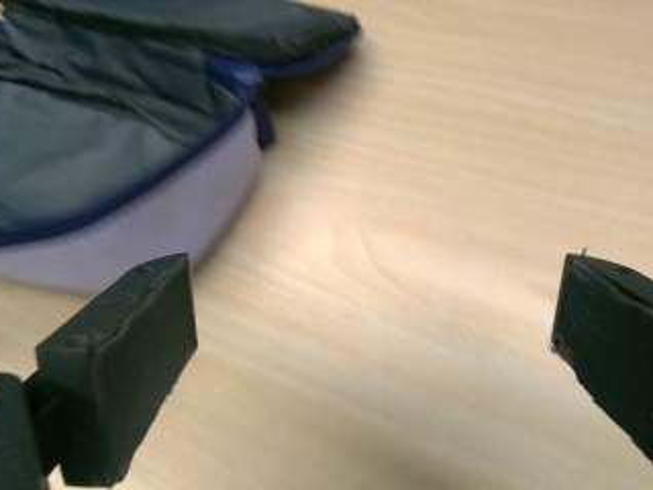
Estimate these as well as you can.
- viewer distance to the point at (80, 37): 241 mm
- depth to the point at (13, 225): 194 mm
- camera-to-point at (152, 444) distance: 150 mm
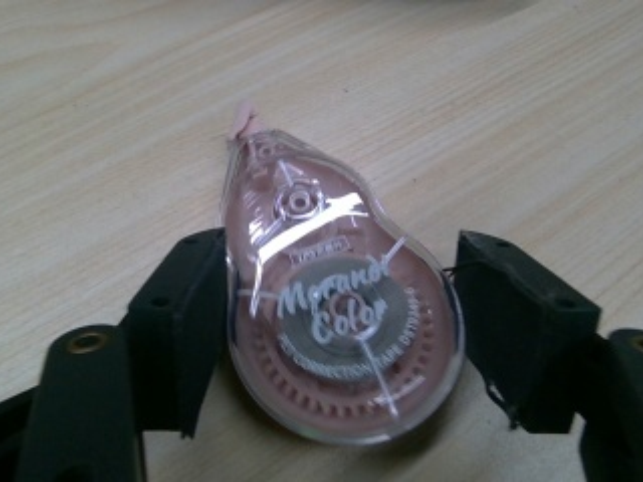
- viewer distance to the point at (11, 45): 152 mm
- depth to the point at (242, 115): 139 mm
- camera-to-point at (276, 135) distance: 114 mm
